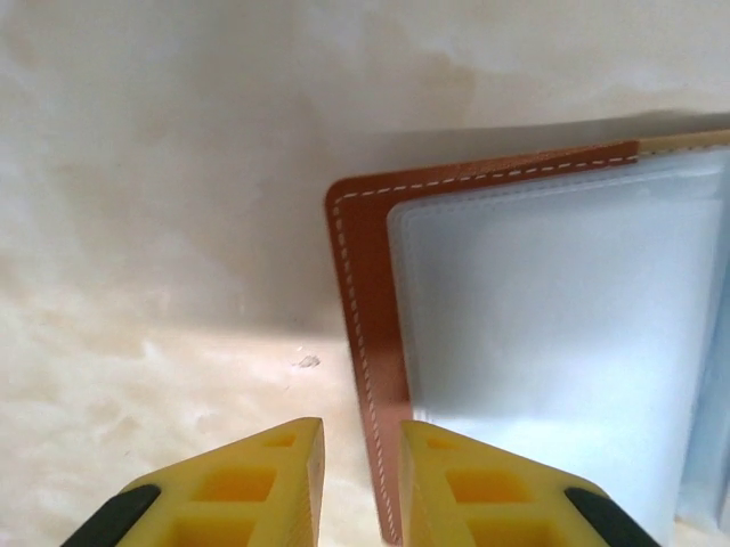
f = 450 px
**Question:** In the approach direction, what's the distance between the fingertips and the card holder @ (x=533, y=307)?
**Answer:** About 18 millimeters.

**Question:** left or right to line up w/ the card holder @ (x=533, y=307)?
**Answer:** Right.

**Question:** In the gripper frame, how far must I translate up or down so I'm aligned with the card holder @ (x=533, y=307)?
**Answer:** Up 22 millimeters.

